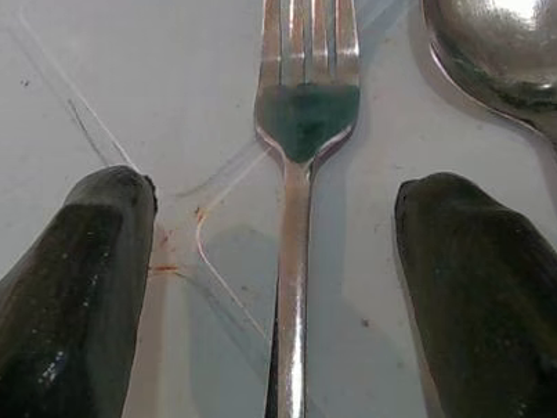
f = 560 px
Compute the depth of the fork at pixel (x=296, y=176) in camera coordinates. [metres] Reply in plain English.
In this image, the depth of the fork at pixel (x=296, y=176) is roughly 0.109 metres.

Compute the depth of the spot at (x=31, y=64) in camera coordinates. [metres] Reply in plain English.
In this image, the depth of the spot at (x=31, y=64) is roughly 0.141 metres.

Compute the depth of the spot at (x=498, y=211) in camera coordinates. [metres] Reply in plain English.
In this image, the depth of the spot at (x=498, y=211) is roughly 0.087 metres.

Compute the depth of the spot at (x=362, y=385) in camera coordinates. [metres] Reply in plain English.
In this image, the depth of the spot at (x=362, y=385) is roughly 0.092 metres.

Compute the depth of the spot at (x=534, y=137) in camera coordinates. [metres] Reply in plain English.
In this image, the depth of the spot at (x=534, y=137) is roughly 0.109 metres.

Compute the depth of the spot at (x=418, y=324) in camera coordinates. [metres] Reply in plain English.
In this image, the depth of the spot at (x=418, y=324) is roughly 0.095 metres.

